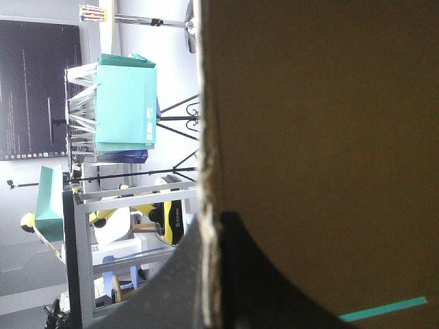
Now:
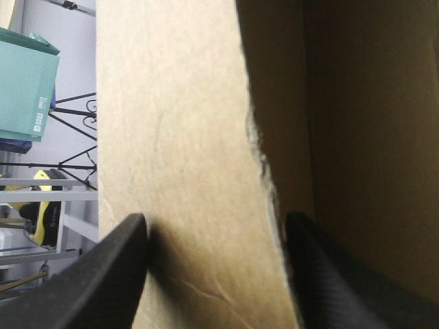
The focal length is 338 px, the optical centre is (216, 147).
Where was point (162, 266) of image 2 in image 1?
moved
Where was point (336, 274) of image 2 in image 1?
on the gripper
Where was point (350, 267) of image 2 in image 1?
on the gripper
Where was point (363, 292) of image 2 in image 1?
on the gripper
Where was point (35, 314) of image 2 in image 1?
on the gripper
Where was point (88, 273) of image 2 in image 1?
on the gripper
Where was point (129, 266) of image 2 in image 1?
on the gripper
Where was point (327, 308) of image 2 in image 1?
on the gripper
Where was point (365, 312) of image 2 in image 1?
on the gripper
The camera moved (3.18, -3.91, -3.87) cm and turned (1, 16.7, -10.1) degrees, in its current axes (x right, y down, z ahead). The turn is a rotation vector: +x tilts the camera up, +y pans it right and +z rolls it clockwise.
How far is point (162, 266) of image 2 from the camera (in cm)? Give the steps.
Match in image 1: it moved, so can't triangulate
Depth: about 11.3 cm
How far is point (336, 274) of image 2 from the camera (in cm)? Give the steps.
Match in image 1: it moves with the camera, so can't triangulate
Depth: about 7.8 cm
